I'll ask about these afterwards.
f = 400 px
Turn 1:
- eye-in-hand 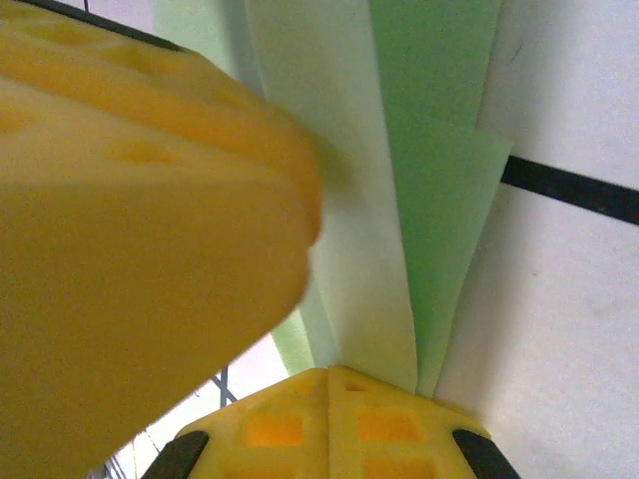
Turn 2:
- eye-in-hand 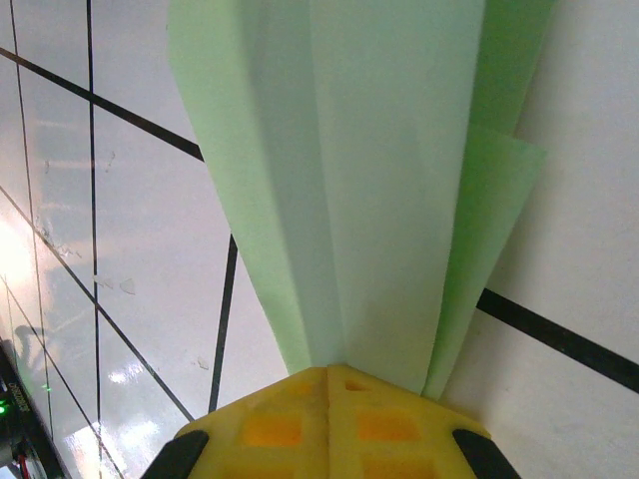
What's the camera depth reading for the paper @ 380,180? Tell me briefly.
Approximately 0.070 m.

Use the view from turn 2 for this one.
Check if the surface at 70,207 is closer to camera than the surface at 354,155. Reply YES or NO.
NO

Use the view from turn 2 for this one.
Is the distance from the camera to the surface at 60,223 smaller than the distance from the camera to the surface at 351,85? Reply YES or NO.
NO

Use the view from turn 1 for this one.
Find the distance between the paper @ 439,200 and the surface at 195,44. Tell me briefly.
Looks like 0.078 m.

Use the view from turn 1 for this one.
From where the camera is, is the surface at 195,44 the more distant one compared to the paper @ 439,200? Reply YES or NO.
YES

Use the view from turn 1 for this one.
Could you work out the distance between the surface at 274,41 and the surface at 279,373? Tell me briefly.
I'd say 0.085 m.

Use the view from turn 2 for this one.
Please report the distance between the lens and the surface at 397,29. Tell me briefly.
That's 0.063 m.

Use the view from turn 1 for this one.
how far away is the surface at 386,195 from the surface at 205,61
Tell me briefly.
Best guess: 0.038 m.

